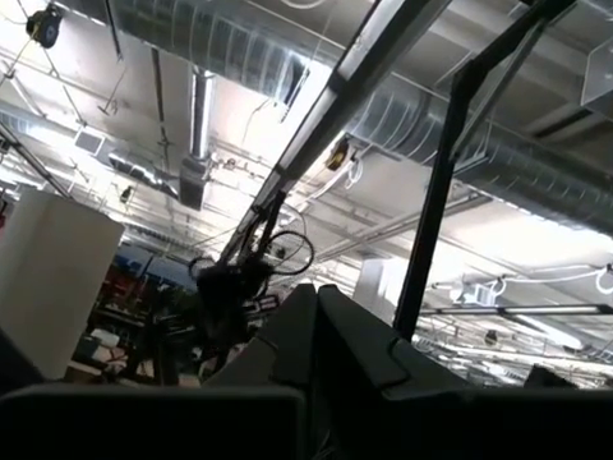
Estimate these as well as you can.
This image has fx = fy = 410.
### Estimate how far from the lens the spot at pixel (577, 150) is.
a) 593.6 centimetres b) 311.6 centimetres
b) 311.6 centimetres

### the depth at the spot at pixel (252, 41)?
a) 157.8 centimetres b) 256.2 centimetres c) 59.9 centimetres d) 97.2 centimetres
b) 256.2 centimetres

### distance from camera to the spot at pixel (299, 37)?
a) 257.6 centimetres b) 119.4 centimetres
a) 257.6 centimetres

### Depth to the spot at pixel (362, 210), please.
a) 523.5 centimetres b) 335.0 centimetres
a) 523.5 centimetres

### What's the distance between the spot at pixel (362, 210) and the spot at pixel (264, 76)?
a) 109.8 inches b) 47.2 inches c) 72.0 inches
a) 109.8 inches

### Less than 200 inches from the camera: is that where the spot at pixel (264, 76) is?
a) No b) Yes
b) Yes

